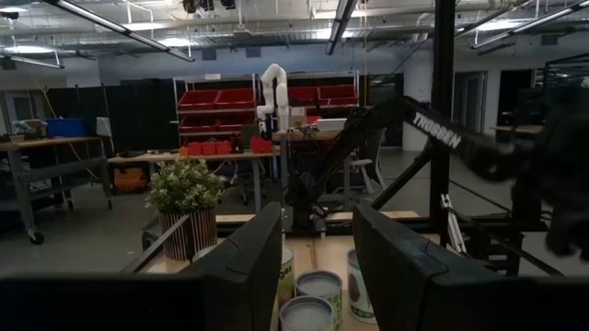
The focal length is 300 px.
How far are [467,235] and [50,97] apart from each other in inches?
221.35

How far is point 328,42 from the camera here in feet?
16.293

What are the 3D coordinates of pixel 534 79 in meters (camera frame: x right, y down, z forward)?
(4.002, -1.504, 4.966)

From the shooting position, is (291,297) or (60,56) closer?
(291,297)

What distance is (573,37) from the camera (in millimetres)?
4887

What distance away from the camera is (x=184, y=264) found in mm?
682

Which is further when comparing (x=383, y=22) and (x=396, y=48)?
(x=396, y=48)

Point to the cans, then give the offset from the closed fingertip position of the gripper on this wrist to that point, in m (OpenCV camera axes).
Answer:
[317, 287], offset (0.018, 0.146, 0.305)

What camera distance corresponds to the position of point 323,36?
193.52 inches

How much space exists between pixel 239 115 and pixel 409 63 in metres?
3.212

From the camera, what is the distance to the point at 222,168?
3.568 meters

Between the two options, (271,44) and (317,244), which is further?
(271,44)

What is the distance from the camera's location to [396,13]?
4226 mm

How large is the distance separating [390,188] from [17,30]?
5.671 metres

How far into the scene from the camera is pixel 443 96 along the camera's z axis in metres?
0.706

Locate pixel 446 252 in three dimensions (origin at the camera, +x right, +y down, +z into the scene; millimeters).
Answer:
(35, 20, 69)

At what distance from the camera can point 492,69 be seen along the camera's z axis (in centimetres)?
501.9

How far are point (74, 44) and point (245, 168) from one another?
3.581m
